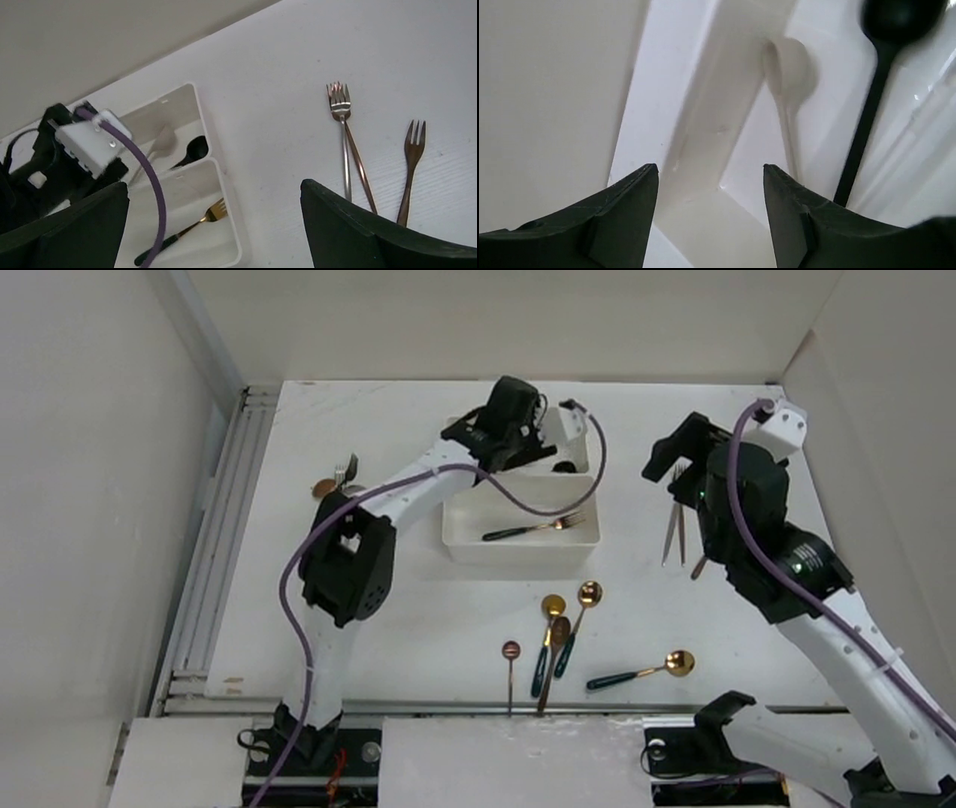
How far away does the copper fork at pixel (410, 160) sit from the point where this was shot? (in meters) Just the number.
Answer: 0.418
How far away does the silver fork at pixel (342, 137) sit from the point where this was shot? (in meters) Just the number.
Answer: 0.463
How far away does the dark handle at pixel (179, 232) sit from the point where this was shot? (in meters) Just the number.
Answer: 0.495
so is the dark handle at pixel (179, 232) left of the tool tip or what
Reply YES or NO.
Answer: YES
